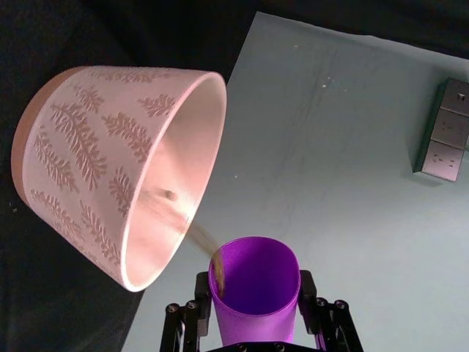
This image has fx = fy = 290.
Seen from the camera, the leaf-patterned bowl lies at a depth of 4.5 in.
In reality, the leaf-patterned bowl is 5.3 in wide.
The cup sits 6.9 in from the camera.
